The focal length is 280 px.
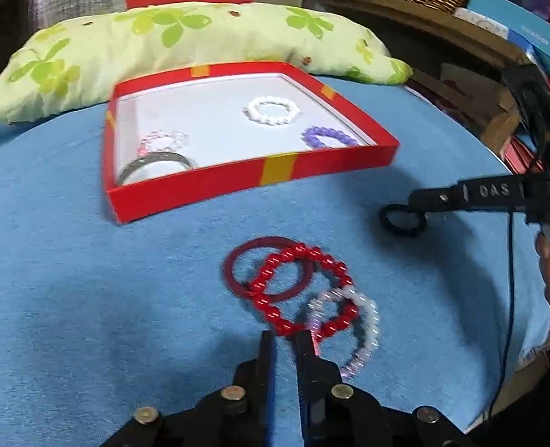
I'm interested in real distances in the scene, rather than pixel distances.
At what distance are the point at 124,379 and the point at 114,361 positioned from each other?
0.039 feet

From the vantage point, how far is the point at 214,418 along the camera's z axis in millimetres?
60

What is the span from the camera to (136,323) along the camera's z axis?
135mm

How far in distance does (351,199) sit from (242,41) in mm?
321

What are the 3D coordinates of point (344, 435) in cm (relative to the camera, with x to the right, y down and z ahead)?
(1.9, 5.6, 5.7)

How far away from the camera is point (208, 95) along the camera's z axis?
33.5cm

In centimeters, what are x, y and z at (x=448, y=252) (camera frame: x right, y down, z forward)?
(14.9, 2.0, 20.5)

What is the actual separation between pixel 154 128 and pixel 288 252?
0.21 metres

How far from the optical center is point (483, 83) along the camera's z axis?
2.040ft

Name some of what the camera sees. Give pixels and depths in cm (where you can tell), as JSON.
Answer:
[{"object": "dark red ring", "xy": [230, 264]}, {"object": "green floral pillow", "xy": [191, 42], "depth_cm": 34.1}, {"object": "pale pink-and-white bead bracelet", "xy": [355, 332]}, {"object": "white bead bracelet", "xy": [272, 111]}, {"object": "clear pink bracelet", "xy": [164, 140]}, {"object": "purple bead bracelet", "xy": [330, 136]}]

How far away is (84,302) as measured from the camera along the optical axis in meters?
0.14

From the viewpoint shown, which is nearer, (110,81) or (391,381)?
(391,381)

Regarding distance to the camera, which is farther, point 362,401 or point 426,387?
point 426,387

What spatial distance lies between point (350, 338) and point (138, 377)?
121 millimetres

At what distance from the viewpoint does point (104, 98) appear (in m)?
0.32

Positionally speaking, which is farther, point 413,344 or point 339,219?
point 339,219

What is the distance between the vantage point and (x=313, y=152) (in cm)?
21.4

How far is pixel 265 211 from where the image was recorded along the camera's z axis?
0.20 metres
